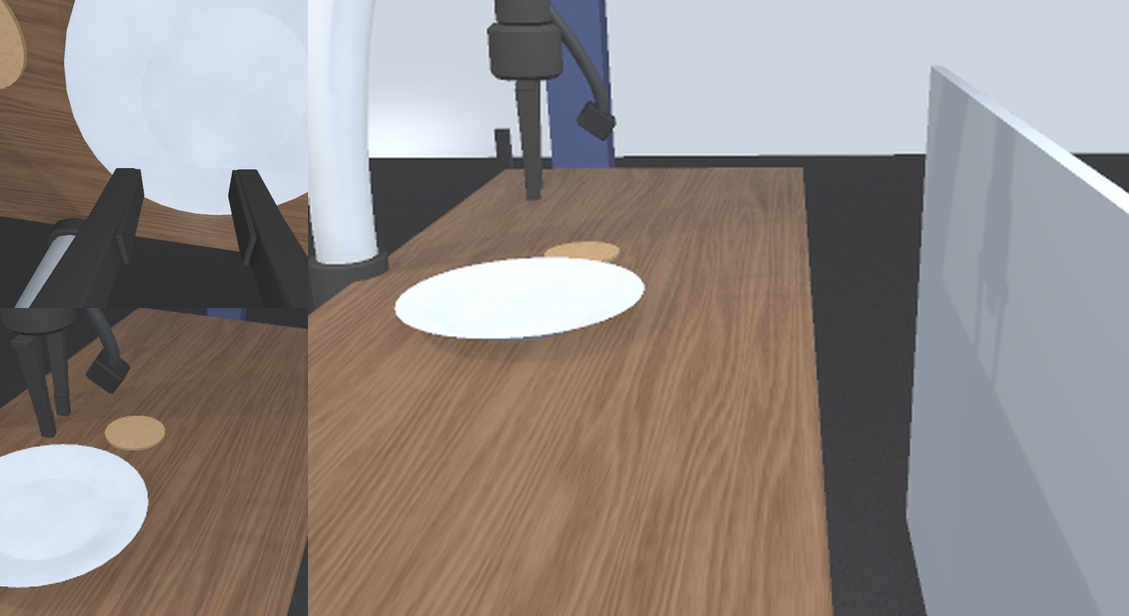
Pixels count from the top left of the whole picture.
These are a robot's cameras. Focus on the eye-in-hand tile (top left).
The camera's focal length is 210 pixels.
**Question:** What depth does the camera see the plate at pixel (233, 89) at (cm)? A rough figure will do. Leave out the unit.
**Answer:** 17

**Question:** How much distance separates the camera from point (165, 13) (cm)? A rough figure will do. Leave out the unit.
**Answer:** 15

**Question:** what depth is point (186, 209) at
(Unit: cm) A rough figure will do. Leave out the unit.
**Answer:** 24

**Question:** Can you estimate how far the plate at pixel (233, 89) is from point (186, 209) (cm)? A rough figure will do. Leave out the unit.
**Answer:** 14

